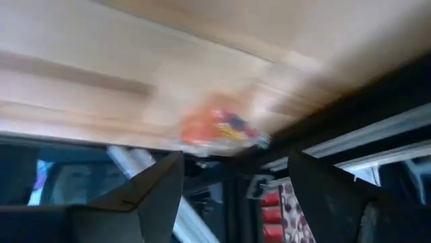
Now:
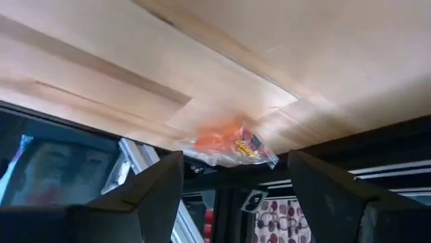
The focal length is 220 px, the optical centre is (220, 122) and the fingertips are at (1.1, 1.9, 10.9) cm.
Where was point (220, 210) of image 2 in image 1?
[228, 202]
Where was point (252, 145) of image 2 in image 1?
[235, 125]
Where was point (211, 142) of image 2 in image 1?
[193, 131]
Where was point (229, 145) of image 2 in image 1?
[212, 130]
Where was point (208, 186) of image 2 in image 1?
[213, 180]
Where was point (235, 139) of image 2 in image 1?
[216, 123]
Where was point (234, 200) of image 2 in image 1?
[239, 190]
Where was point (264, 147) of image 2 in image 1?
[251, 126]
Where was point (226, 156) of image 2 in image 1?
[213, 144]
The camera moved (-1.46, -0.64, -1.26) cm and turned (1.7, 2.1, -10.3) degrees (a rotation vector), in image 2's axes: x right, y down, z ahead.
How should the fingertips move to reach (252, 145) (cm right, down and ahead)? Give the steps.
Match in image 1: (235, 125)
Lens distortion: small
Corrected for the turn = (235, 125) rotated by (-1.7, -2.1, 10.3) degrees = (226, 133)
Disparity in x = 226 - 252 = -26 px
Pixels from centre = 226 - 220 = 6 px
Depth = (focal length * move right - pixels from centre * move ahead) / disparity = (220 * (-1.46) - 6 * (-1.26)) / (-26) = (-321.2 - (-7.56)) / (-26) = -313.64 / (-26) = 12.1 cm
Right of the camera = (x - centre x) * depth / focal length = (252 - 220) * 12.1 / 220 = 1.8 cm
Down from the camera = (y - centre y) * depth / focal length = (145 - 122) * 12.1 / 220 = 1.3 cm
From the fingertips = (right, down, depth) - fingertips = (1.8, 1.3, 12.1) - (1.1, 1.9, 10.9) = (0.7, -0.6, 1.2) cm
If I closed now, would that point be between the fingertips? maybe
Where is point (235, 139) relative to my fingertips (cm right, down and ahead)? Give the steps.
Match in image 1: (216, 123)
Lens distortion: small
Corrected for the turn = (216, 123) rotated by (-1.7, -2.1, 10.3) degrees = (207, 128)
Disparity in x = 207 - 235 = -28 px
Pixels from centre = 207 - 220 = -13 px
Depth = (focal length * move right - pixels from centre * move ahead) / disparity = (220 * (-1.46) - (-13) * (-1.26)) / (-28) = (-321.2 - 16.38) / (-28) = -337.58 / (-28) = 12.1 cm
Right of the camera = (x - centre x) * depth / focal length = (235 - 220) * 12.1 / 220 = 0.8 cm
Down from the camera = (y - centre y) * depth / focal length = (139 - 122) * 12.1 / 220 = 0.9 cm
From the fingertips = (right, down, depth) - fingertips = (0.8, 0.9, 12.1) - (1.1, 1.9, 10.9) = (-0.3, -1.0, 1.2) cm
If I closed now, would that point be between the fingertips? maybe
